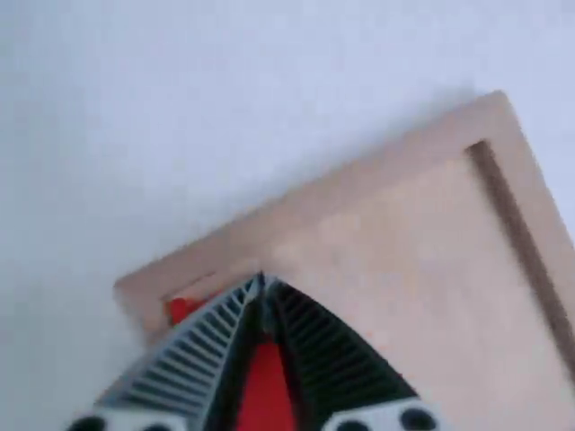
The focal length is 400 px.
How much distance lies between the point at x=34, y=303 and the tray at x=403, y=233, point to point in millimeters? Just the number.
119
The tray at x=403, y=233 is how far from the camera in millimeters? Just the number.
124
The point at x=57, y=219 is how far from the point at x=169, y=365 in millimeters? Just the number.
65
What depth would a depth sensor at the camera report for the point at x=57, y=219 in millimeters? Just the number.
125
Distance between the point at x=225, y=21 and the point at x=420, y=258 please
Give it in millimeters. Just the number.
90
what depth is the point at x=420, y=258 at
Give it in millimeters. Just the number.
125
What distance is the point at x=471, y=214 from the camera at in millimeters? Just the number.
122
